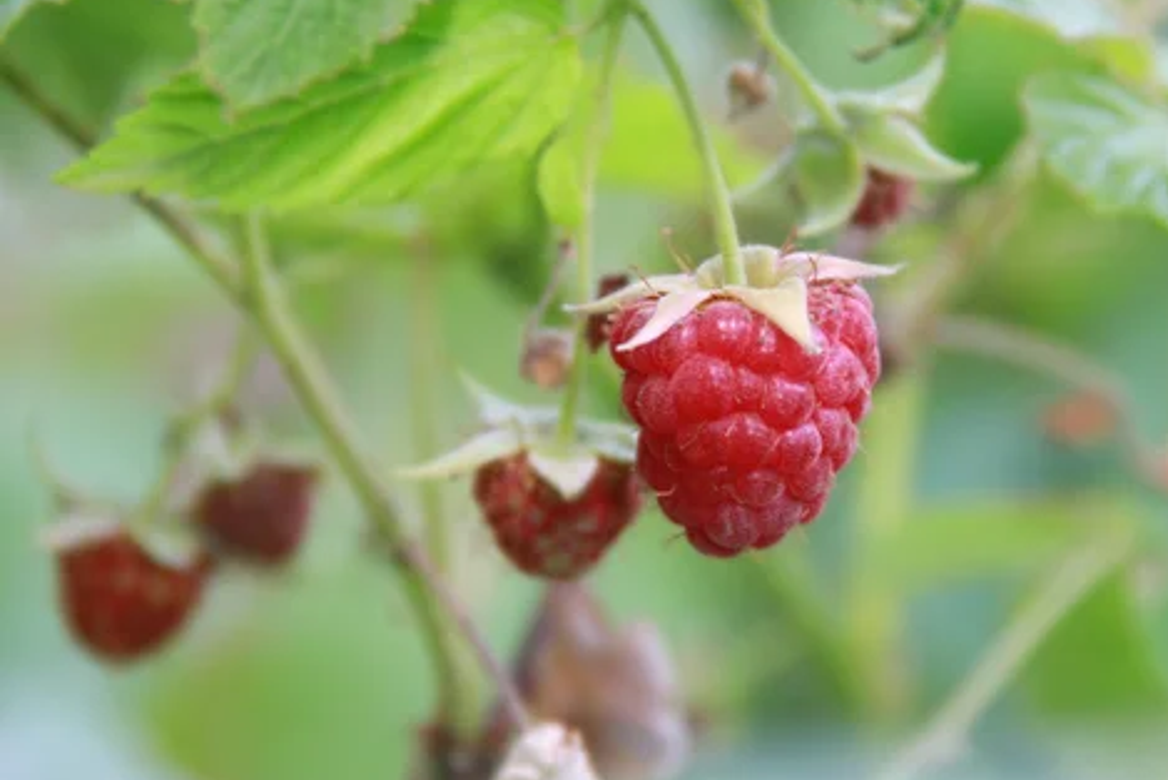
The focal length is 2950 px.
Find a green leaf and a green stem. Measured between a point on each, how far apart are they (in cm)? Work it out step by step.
Green leaf: at (359, 115), depth ≈ 23.7 cm
Green stem: at (347, 454), depth ≈ 27.3 cm
Offset in the image plane ≈ 2.8 cm
Depth offset = 27.3 − 23.7 = 3.6 cm
Distance = √(offset in the image plane² + depth offset²) = √(2.8² + 3.6²) = 4.6 cm
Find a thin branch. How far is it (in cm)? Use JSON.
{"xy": [586, 220], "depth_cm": 24.0}
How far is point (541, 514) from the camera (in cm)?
24.4
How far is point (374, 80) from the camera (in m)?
0.237
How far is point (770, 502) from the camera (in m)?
0.226
